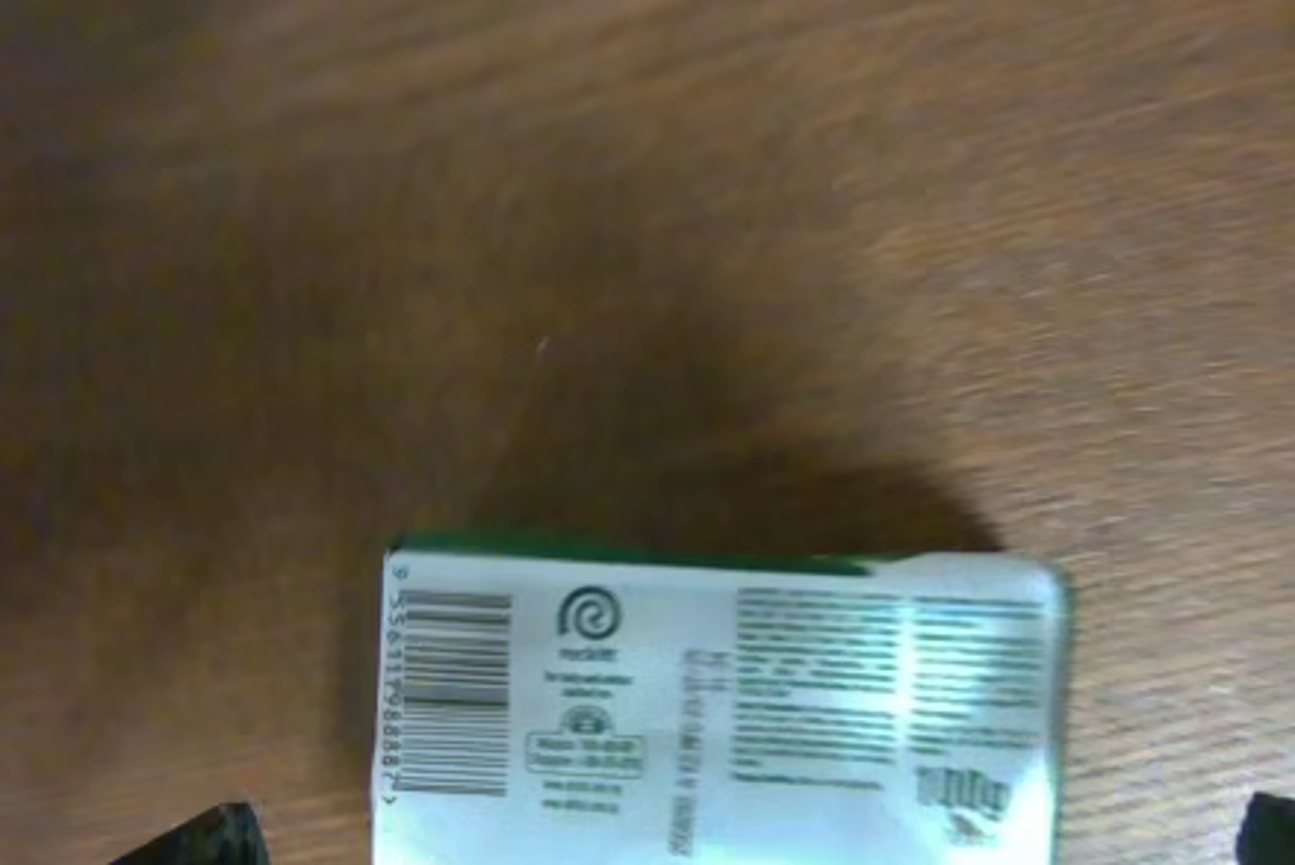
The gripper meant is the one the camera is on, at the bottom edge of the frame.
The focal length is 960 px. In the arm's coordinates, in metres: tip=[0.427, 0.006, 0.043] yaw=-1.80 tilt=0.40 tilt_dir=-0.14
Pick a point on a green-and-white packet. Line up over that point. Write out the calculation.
Green-and-white packet: at (724, 760)
Where the gripper would land: (734, 784)
Error right in the image ≈ -0.002 m
Error up in the image ≈ 0.003 m
Image right, in the arm's axes = (cos(yaw), sin(yaw)) = (cos(-1.80), sin(-1.80)) = (-0.227, -0.974)
Image up, in the arm's axes = (-sin(yaw), cos(yaw)) = (0.974, -0.227)
Move = error right · image right + error up · image up = -0.002 · (-0.227, -0.974) + 0.003 · (0.974, -0.227) = (0.003, 0.001) m
Goal = tip + move = (0.427, 0.006) + (0.003, 0.001) = (0.430, 0.007) m
Length of the move = √(0.003² + 0.001²) = 0.003 m
Lined up to begin with (within 0.02 m)? 0.003 < 0.02, so yes
